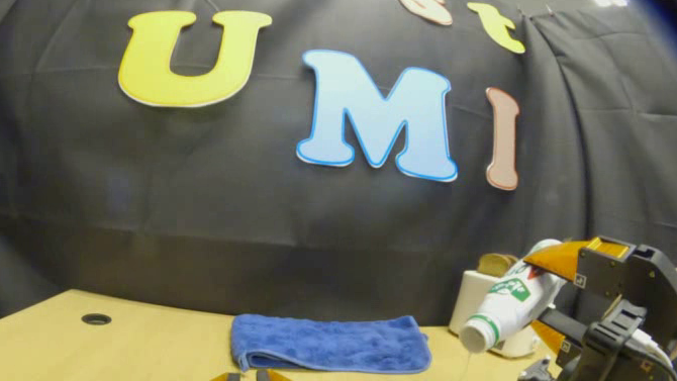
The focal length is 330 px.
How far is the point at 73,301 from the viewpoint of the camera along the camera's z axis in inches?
18.37

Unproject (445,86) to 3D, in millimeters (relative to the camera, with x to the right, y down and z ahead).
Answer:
(301, -317, 803)

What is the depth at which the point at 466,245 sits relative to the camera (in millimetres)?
776

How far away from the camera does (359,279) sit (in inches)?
27.37

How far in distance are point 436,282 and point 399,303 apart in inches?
4.31

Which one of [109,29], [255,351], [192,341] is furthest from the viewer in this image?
[109,29]

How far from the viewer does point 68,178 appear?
50.9cm

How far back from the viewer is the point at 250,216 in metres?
0.640

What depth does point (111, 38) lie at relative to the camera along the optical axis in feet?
1.814

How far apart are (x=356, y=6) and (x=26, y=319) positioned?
112.8cm

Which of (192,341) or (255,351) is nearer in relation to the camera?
(255,351)

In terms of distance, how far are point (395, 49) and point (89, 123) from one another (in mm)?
768

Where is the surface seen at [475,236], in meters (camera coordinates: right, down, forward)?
(0.362, 0.119, 0.787)

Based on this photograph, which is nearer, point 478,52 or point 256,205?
point 256,205

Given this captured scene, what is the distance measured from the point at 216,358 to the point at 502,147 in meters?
0.907

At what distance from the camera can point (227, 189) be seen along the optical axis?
63.3 centimetres

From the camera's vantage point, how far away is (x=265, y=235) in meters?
0.645

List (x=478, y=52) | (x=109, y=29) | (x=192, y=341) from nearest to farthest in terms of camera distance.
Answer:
(x=192, y=341) < (x=109, y=29) < (x=478, y=52)

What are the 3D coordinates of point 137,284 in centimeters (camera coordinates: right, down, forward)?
(-42.1, 22.3, 57.2)

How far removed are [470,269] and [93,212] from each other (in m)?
0.902

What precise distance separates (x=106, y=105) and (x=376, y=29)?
0.702 meters

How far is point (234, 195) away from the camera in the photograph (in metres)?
0.636

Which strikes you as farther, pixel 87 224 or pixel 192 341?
pixel 87 224
